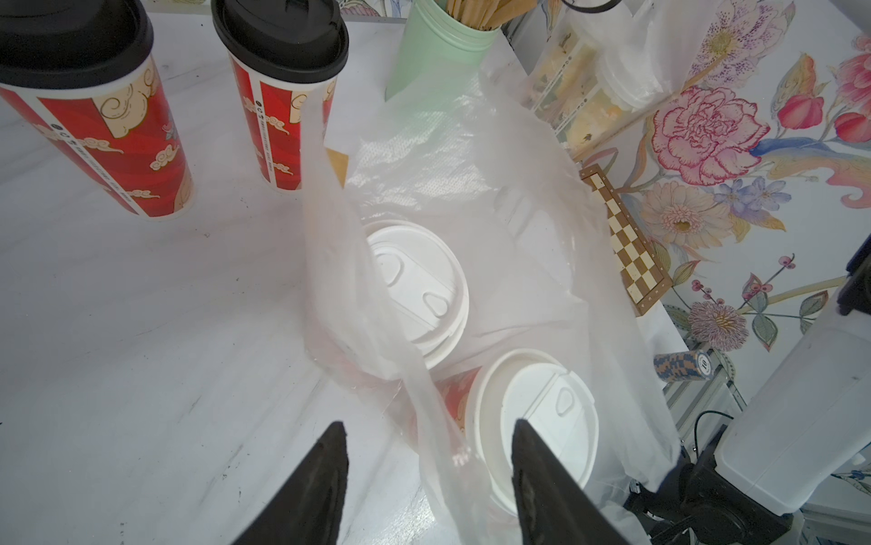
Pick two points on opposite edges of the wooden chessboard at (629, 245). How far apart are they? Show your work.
Real span ≈ 24.4 cm
Edges: (592, 166), (656, 301)
Apparent span = sqrt((656 - 592)^2 + (301 - 166)^2) = 149 px
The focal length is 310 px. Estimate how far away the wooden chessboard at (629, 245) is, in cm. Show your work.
Distance = focal length * real span / apparent span = 310 * 24.4 / 149 = 50.8 cm
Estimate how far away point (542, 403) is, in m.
0.185
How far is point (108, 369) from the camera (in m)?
0.246
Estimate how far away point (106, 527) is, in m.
0.219
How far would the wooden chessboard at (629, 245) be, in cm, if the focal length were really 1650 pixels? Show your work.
Distance = focal length * real span / apparent span = 1650 * 24.4 / 149 = 270.2 cm
